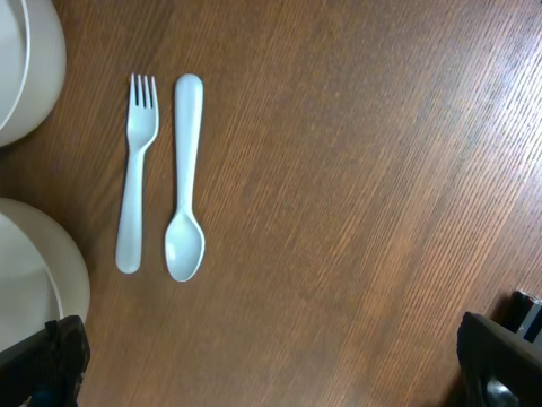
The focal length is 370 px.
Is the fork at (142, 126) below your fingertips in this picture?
No
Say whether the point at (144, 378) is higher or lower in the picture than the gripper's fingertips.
Lower
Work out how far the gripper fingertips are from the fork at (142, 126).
About 236 mm
